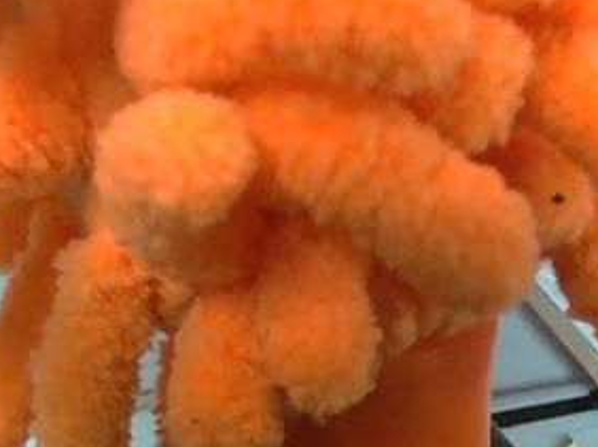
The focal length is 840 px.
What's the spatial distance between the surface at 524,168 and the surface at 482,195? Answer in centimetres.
0.8 centimeters
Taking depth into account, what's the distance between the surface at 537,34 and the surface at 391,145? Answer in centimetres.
1.4 centimeters
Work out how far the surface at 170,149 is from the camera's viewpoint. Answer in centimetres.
5.2 centimeters
